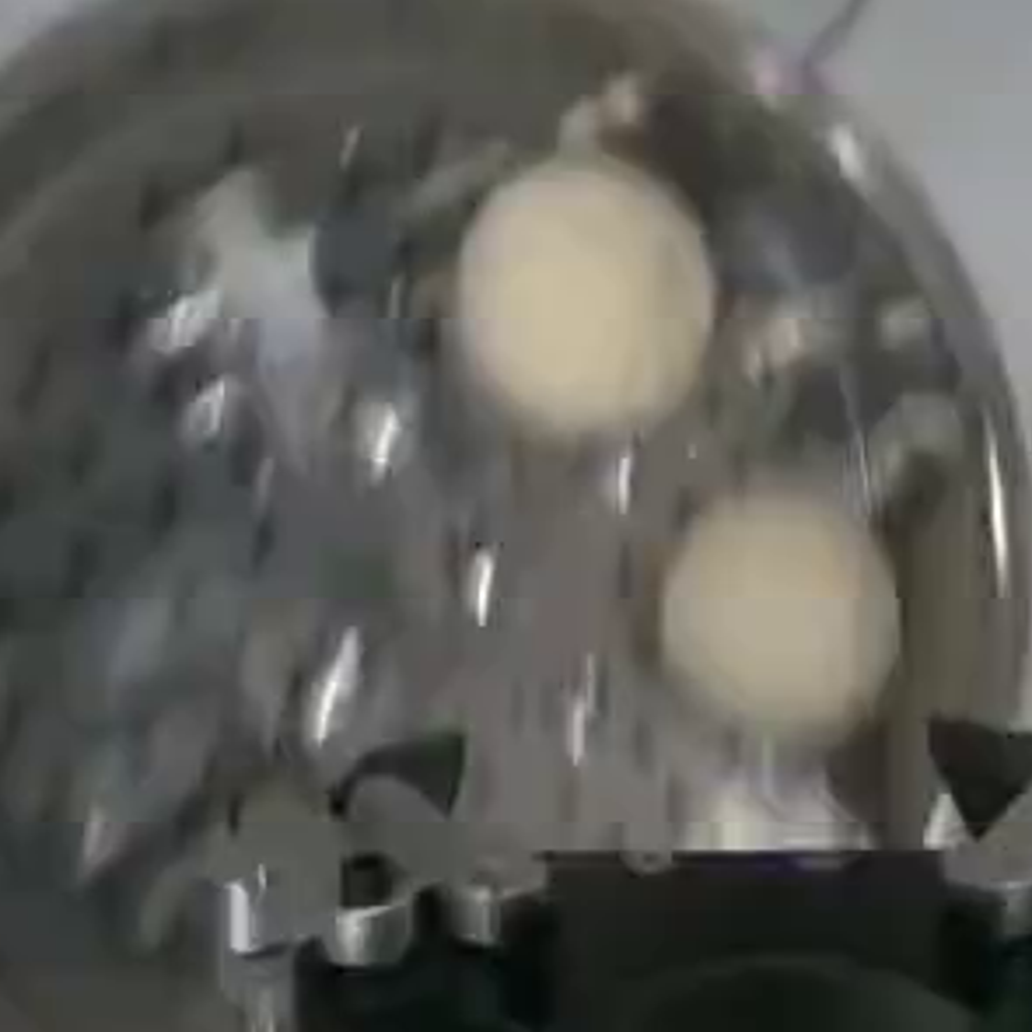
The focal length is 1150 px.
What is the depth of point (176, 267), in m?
0.306
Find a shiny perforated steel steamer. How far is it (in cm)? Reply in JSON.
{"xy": [180, 554], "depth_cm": 30.1}
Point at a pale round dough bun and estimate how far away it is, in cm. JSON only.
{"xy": [778, 603], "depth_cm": 31.9}
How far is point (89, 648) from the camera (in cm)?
29.1
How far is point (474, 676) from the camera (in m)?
0.327
